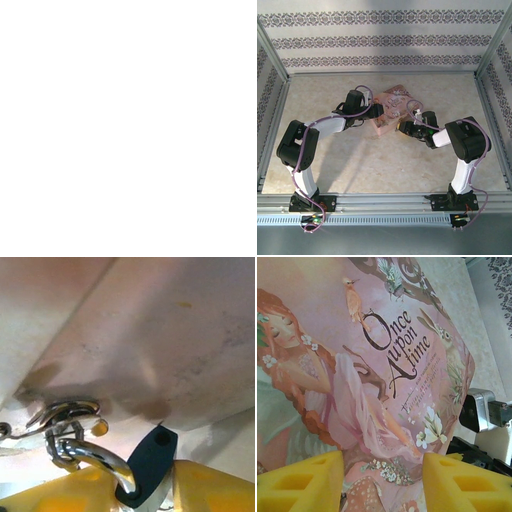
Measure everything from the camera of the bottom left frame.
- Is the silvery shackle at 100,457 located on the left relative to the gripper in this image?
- yes
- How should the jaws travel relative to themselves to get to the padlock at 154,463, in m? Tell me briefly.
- It needs 0.002 m right, 0.008 m up and 0.004 m back.
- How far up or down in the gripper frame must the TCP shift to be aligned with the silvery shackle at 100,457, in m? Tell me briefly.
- Moving 0.021 m up aligns it.
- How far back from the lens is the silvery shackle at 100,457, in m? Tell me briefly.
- About 0.071 m.
